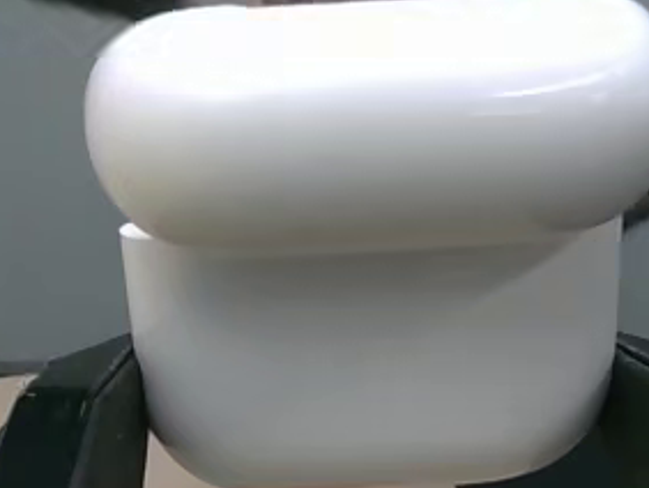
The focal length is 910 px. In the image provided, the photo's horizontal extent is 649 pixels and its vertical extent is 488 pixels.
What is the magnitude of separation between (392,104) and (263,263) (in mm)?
20

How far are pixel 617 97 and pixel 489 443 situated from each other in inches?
1.44

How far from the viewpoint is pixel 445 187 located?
76 mm

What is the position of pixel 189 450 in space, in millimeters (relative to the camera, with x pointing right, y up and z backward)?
(-14, -21, -92)

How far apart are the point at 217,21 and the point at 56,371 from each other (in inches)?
1.47

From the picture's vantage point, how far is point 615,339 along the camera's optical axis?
9.9 centimetres

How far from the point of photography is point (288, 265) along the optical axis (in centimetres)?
8.5

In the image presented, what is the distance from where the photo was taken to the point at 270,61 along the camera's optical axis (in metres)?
0.075

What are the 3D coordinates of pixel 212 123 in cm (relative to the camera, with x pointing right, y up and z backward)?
(-0.9, 1.0, -7.3)

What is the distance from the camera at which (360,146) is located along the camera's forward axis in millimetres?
74

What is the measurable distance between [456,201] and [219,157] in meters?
0.020

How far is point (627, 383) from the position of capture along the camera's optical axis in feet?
0.304

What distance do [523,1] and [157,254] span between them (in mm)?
40

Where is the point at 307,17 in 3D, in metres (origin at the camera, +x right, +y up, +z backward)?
(-0.002, 0.019, -0.078)

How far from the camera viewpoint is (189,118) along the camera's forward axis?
73 mm

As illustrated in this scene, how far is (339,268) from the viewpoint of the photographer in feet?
0.282

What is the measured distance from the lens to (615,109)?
0.075 m

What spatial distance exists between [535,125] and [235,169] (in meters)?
0.024
